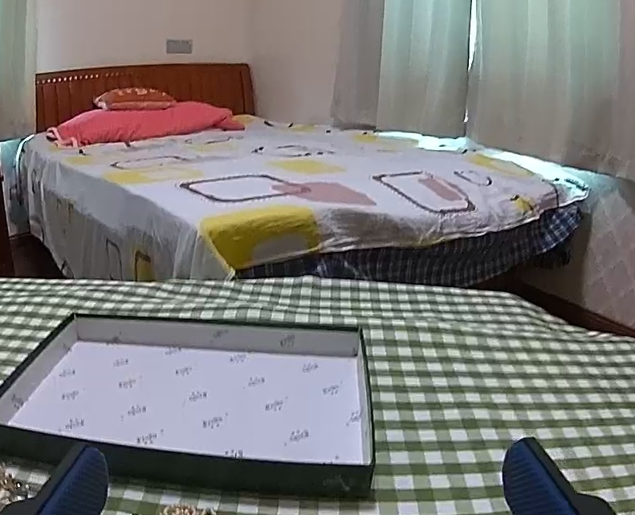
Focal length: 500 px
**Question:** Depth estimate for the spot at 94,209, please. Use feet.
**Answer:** 3.7 feet

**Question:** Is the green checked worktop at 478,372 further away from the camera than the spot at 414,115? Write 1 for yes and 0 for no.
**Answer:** 0

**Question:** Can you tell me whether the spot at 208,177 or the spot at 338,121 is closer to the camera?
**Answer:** The spot at 208,177

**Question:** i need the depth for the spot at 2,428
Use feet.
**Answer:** 1.0 feet

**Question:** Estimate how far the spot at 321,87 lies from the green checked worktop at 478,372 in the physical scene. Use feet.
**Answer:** 7.8 feet

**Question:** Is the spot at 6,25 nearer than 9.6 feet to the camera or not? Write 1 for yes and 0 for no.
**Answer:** 1

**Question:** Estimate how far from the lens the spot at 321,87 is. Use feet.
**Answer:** 8.5 feet

